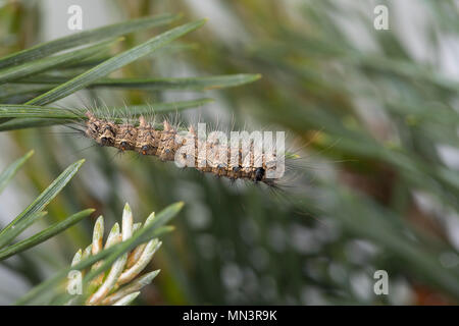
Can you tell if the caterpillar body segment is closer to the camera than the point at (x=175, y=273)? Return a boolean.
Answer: True
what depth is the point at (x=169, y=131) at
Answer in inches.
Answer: 4.5
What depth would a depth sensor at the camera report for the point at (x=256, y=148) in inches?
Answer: 4.5
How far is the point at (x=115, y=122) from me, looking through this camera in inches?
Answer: 4.4
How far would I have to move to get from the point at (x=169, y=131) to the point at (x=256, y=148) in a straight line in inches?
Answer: 0.5
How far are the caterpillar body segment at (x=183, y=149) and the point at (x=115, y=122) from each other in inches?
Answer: 0.4
